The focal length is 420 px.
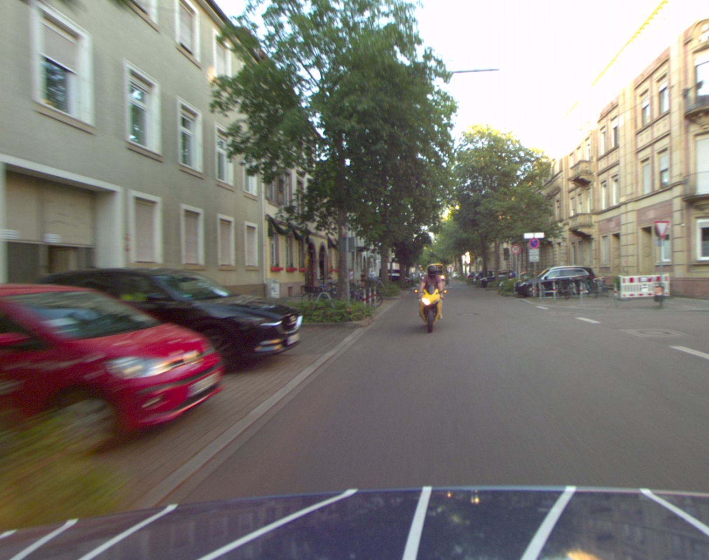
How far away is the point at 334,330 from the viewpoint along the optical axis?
12088 mm

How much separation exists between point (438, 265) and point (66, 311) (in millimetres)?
73180

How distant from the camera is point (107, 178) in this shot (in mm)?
12659

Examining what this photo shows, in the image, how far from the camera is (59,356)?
14.0 ft

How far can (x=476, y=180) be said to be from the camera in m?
38.0

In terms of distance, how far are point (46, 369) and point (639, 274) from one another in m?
24.2

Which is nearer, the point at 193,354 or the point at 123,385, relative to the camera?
the point at 123,385

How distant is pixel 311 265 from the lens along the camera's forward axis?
1268 inches

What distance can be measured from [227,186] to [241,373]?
13102mm

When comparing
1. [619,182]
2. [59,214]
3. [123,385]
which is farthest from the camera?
[619,182]

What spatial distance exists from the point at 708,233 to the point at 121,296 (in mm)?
23842

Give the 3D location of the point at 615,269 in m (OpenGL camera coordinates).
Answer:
(16.28, 0.65, -23.83)

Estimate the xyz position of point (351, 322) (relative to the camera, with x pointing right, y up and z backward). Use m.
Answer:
(0.05, -1.20, -12.20)

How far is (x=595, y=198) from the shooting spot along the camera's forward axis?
2597 cm

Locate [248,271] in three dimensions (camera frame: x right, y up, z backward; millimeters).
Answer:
(-4612, 406, -20890)

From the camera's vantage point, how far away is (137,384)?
4.29 meters

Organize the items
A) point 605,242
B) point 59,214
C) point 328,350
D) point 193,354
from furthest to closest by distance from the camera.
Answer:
point 605,242 → point 59,214 → point 328,350 → point 193,354

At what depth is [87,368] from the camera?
4.13m

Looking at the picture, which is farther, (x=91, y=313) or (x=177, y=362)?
(x=91, y=313)

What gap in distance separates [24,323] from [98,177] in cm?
907

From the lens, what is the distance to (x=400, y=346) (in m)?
9.50

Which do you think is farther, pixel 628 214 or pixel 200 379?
pixel 628 214

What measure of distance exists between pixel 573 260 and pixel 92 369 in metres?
33.8
